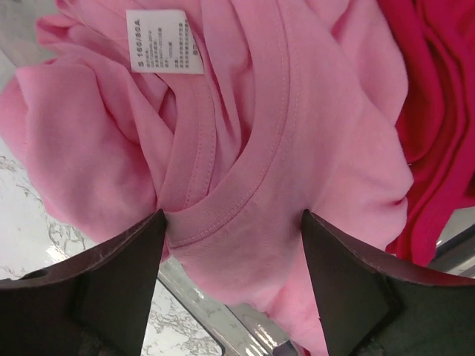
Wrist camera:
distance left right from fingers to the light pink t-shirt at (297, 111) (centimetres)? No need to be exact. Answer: right 3
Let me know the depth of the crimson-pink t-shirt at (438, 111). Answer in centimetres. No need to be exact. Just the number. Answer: 16
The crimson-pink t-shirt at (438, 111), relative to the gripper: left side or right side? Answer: right
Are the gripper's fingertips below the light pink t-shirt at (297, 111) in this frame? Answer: yes
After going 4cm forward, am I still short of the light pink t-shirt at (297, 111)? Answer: no
